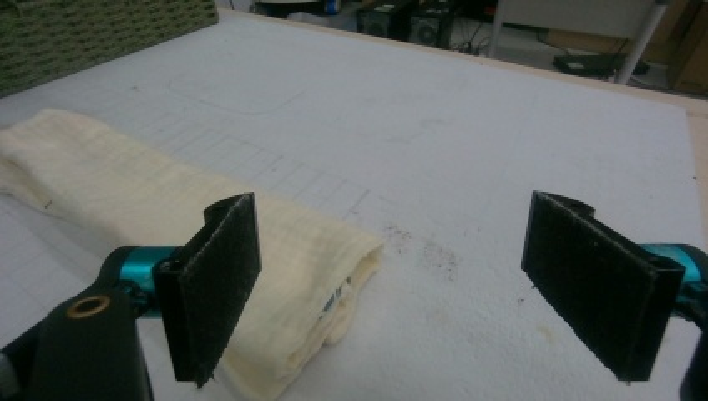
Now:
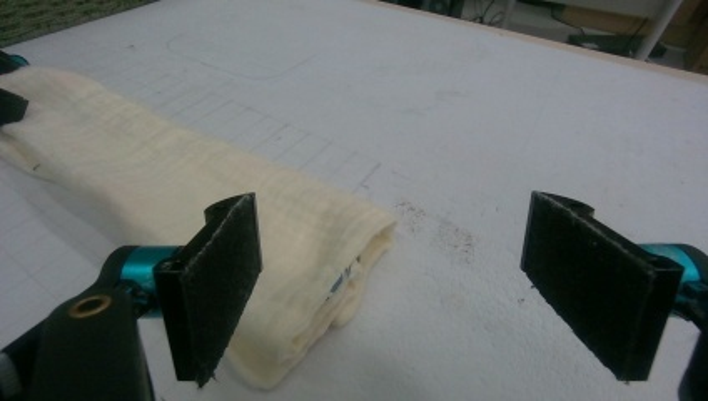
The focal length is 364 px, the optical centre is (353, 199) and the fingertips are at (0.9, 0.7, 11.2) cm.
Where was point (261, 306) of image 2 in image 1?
[259, 327]
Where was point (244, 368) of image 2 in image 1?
[244, 386]
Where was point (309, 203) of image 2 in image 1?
[303, 230]
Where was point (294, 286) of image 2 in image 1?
[290, 307]
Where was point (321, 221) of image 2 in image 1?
[314, 246]
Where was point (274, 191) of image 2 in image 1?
[270, 220]
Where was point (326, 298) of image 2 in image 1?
[319, 317]
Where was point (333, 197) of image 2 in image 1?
[324, 224]
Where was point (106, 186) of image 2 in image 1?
[115, 221]
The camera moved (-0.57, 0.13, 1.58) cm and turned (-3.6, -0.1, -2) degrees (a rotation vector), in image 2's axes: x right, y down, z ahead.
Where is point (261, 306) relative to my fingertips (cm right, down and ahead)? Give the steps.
Same point in image 1: (259, 327)
Lens distortion: small
With the camera's turn undone = (259, 327) rotated by (3.6, 0.1, 2) degrees = (258, 299)
Shift in y = 299 - 306 = -7 px, too small to triangulate
Estimated depth ≈ 13.8 cm
Right of the camera = (x - centre x) × depth / focal length = (261 - 353) × 13.8 / 364 = -3.5 cm
Down from the camera = (y - centre y) × depth / focal length = (306 - 199) × 13.8 / 364 = 4.1 cm
From the fingertips = (right, down, depth) - fingertips = (-3.5, 4.1, 13.8) - (0.9, 0.7, 11.2) = (-4.4, 3.4, 2.6) cm
Between the fingers? no
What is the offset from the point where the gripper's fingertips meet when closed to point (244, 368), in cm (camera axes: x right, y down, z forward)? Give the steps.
Same point in image 1: (244, 386)
Lens distortion: small
With the camera's turn undone = (244, 386) rotated by (3.6, 0.1, 2) degrees = (242, 354)
Shift in y = 354 - 368 = -14 px
Pixels from centre = 354 - 199 = 155 px
Depth = (focal length × move down - pixels from centre × move ahead) / shift = (364 × 0.13 - 155 × 1.58) / (-14) = (47.32 - 244.9) / (-14) = -197.58 / (-14) = 14.1 cm
Right of the camera = (x - centre x) × depth / focal length = (244 - 353) × 14.1 / 364 = -4.2 cm
Down from the camera = (y - centre y) × depth / focal length = (368 - 199) × 14.1 / 364 = 6.5 cm
From the fingertips = (right, down, depth) - fingertips = (-4.2, 6.5, 14.1) - (0.9, 0.7, 11.2) = (-5.1, 5.8, 2.9) cm
Between the fingers? no
